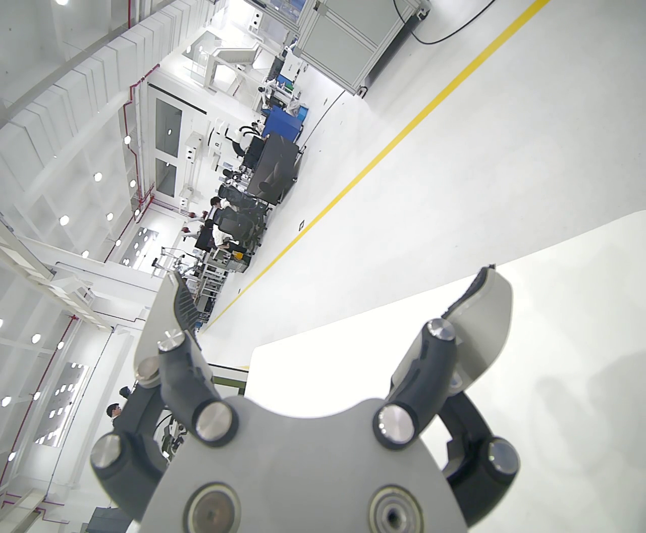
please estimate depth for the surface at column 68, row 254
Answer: 3.8 m
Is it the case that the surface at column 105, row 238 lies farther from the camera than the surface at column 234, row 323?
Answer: yep
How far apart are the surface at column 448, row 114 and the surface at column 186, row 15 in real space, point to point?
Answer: 4.7 m
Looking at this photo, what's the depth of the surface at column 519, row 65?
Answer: 1.0 m
